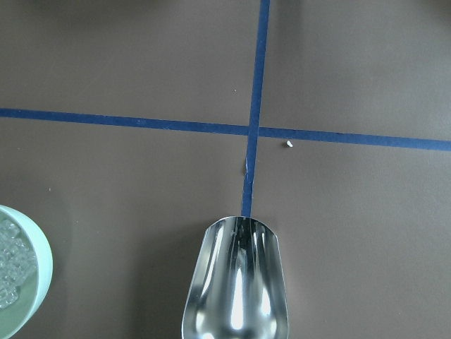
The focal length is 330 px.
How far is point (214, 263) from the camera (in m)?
0.319
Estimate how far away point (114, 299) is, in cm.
34.6
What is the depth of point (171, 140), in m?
0.348
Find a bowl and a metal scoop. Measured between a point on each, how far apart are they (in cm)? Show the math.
Bowl: pixel (44, 269), depth ≈ 31.5 cm
Metal scoop: pixel (235, 282), depth ≈ 31.5 cm
Difference across the image ≈ 18.6 cm
Depth difference = 31.5 - 31.5 = 0.0 cm
Total distance = √(difference across the image² + depth difference²) = √(18.6² + 0.0²) = 18.6 cm
